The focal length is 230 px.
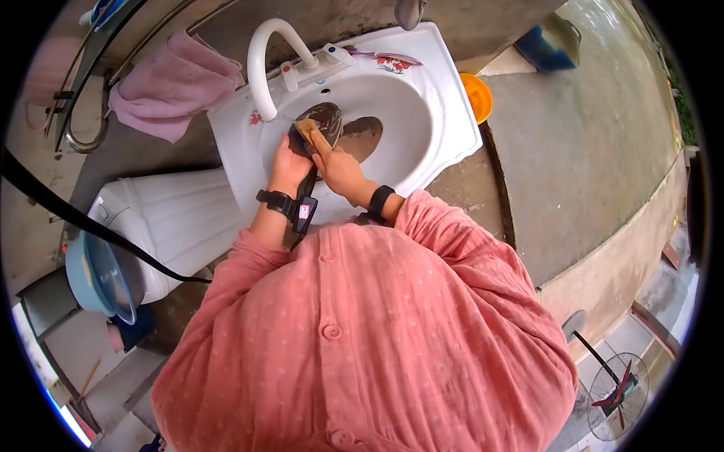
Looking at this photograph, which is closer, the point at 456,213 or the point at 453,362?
the point at 453,362

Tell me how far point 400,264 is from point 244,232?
27.5cm

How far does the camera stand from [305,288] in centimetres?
21.1

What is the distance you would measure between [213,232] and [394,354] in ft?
3.063

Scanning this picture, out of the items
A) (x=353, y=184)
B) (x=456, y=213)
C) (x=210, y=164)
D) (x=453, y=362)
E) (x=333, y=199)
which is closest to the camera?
(x=453, y=362)

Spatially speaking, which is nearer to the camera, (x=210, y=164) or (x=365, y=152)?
(x=365, y=152)

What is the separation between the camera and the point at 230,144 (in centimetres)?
50.8

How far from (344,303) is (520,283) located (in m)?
0.204

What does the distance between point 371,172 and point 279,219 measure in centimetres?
28.5

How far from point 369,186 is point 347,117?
282mm

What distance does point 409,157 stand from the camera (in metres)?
0.561

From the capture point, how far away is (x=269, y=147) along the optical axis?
19.96 inches

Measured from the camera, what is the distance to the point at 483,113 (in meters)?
0.940

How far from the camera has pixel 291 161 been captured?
43.5cm

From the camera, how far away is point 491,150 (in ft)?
3.524

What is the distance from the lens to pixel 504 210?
115.0 cm

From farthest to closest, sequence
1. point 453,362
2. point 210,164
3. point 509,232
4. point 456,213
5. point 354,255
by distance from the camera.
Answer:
point 509,232 → point 210,164 → point 456,213 → point 354,255 → point 453,362

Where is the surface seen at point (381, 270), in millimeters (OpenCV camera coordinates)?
(28, 56, 216)

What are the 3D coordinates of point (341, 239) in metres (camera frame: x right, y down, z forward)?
(-0.013, 0.034, 0.281)

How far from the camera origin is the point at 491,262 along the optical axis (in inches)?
9.71

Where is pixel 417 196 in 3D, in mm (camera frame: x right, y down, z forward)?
(103, -25, 359)

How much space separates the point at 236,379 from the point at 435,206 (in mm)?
335

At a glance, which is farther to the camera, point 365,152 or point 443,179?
point 443,179
